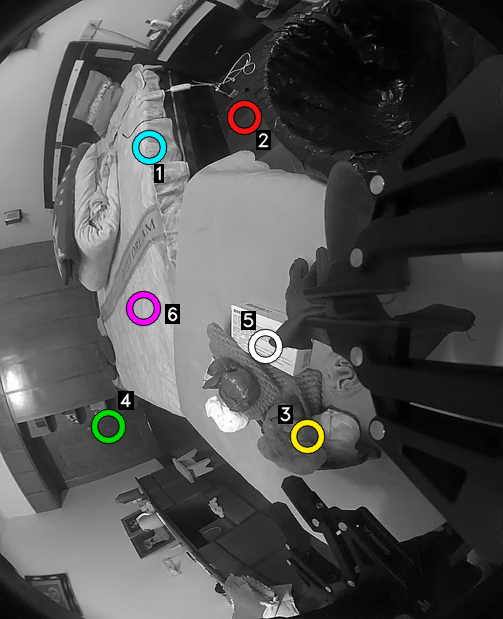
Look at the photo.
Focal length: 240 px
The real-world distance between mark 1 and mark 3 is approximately 102.2 centimeters.
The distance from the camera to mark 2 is 85.7 centimeters.
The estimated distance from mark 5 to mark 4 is 375.7 centimeters.
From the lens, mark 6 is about 80.9 centimeters away.
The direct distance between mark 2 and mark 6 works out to 98.1 centimeters.
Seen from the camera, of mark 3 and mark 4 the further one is mark 4.
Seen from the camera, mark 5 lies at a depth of 26.2 centimeters.
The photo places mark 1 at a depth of 71.1 centimeters.
